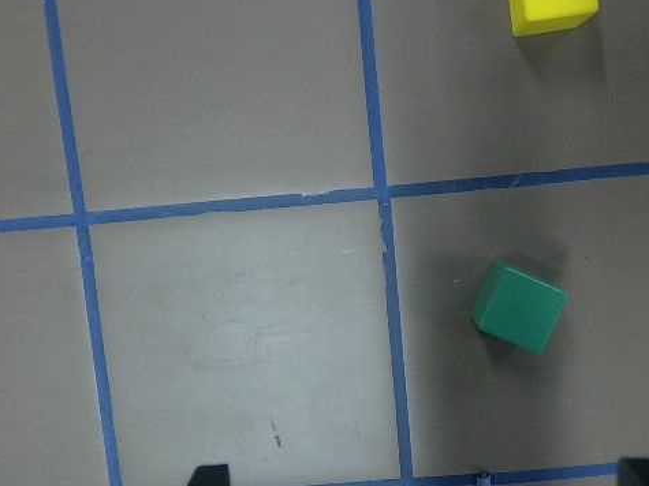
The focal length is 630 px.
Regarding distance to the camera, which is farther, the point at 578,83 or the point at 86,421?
the point at 86,421

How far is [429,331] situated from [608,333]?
0.141 m

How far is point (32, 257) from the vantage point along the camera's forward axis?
522 mm

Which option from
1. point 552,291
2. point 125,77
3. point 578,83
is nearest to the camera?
point 552,291

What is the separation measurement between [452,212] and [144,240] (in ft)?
0.800

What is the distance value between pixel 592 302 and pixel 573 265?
0.109 feet

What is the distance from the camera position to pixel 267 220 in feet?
1.644

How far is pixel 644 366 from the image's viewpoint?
0.485m

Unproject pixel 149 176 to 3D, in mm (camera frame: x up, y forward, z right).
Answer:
(52, 506, -136)

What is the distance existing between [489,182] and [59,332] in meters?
0.363

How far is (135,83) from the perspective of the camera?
0.500 meters

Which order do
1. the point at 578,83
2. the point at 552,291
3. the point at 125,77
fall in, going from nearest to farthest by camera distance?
the point at 552,291, the point at 578,83, the point at 125,77

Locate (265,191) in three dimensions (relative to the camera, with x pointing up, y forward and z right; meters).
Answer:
(0.040, 0.499, -0.045)

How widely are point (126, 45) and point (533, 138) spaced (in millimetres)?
319

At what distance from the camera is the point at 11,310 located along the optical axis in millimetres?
528

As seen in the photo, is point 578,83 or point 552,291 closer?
point 552,291

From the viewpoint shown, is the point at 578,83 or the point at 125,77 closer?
the point at 578,83

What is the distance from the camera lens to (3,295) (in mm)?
527

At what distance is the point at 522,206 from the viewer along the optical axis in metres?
0.481

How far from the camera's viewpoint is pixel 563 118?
47.2 centimetres

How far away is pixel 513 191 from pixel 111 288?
326mm

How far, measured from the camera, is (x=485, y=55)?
47.3 centimetres

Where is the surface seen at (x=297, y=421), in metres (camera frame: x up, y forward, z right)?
(-0.145, 0.516, -0.022)
